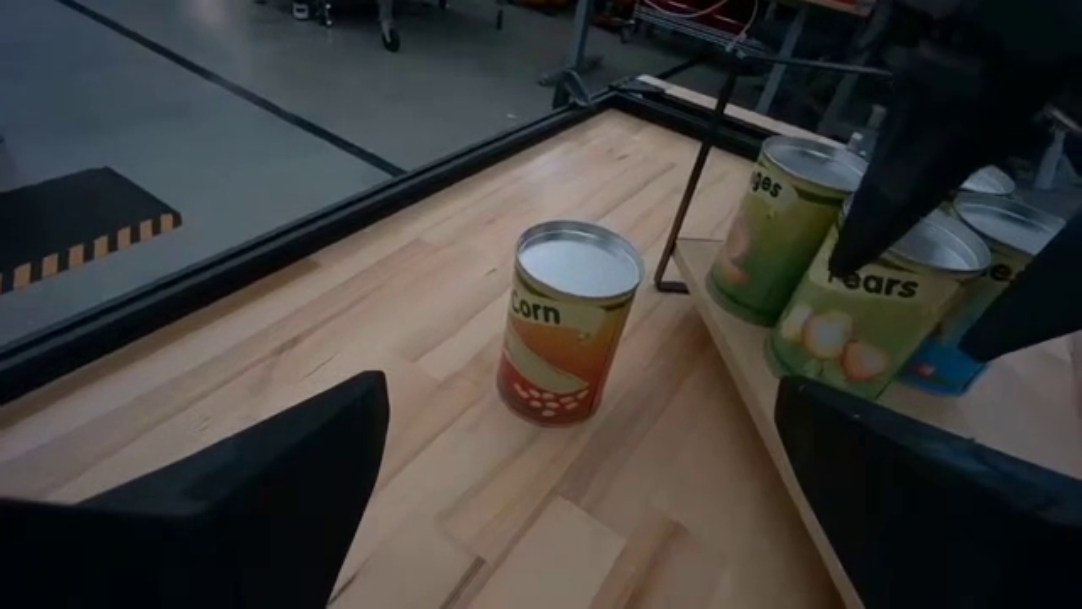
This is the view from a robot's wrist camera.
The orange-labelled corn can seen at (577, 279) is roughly 0.058 meters across.
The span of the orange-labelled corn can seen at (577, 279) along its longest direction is 0.116 meters.
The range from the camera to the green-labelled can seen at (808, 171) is 0.298 meters.
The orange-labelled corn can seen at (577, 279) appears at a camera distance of 0.271 meters.
